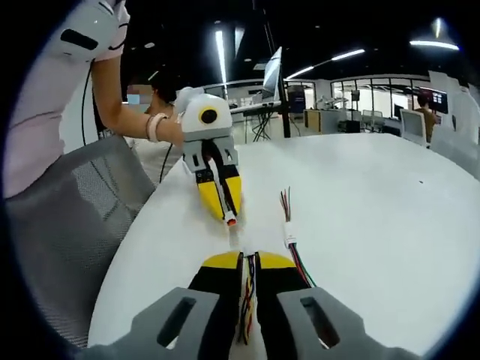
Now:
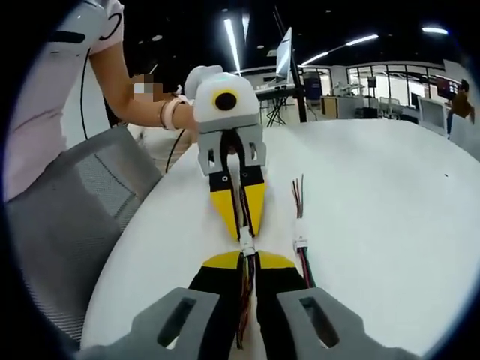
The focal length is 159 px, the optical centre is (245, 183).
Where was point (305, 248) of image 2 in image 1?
[294, 244]
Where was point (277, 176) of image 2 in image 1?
[265, 188]
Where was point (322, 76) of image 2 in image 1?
[306, 90]
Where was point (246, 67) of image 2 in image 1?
[232, 80]
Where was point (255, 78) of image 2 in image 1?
[240, 90]
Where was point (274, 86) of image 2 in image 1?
[262, 103]
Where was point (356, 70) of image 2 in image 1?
[340, 84]
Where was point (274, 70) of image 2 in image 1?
[259, 83]
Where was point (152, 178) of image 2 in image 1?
[145, 187]
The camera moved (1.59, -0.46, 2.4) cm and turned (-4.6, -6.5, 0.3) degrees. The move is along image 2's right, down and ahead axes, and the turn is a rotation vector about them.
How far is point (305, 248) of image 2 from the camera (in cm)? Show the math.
Same point in image 1: (294, 244)
Lens distortion: too large to triangulate
Estimated depth ≈ 11.6 cm
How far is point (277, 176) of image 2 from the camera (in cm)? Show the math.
Same point in image 1: (265, 188)
Lens distortion: small
Without the rotation = (265, 188) rotated by (4.6, 6.5, -0.3) degrees = (284, 175)
Disparity in x = 284 - 277 = 7 px, too small to triangulate
Estimated depth ≈ 24.0 cm
